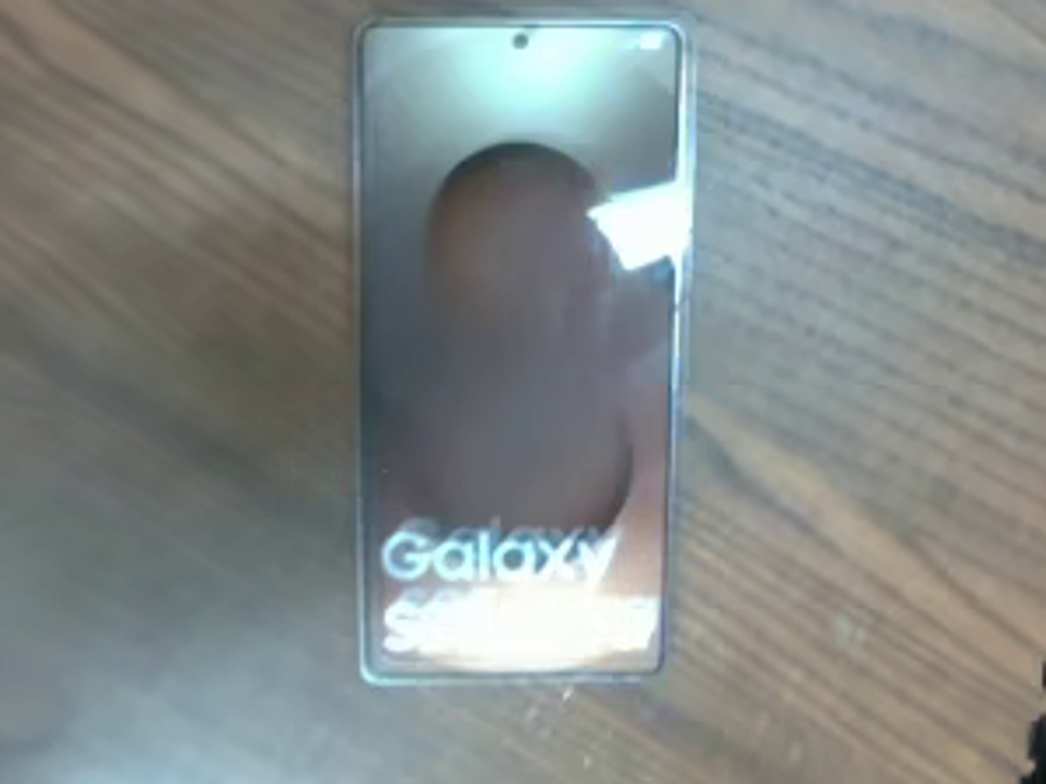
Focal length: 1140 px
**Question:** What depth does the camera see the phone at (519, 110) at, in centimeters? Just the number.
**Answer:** 27.2

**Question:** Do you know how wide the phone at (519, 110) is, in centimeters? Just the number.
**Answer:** 8.0

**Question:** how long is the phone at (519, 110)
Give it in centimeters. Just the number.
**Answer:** 16.5

